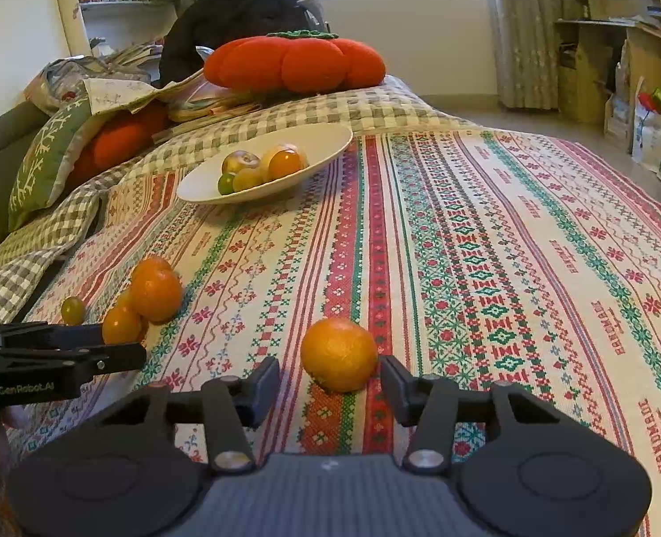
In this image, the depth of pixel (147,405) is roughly 7.1 cm.
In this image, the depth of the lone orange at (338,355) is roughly 13.1 cm.
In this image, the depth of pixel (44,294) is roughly 31.6 cm.
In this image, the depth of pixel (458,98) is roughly 181.9 cm.
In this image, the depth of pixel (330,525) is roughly 3.8 cm.
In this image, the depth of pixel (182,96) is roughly 59.5 cm.
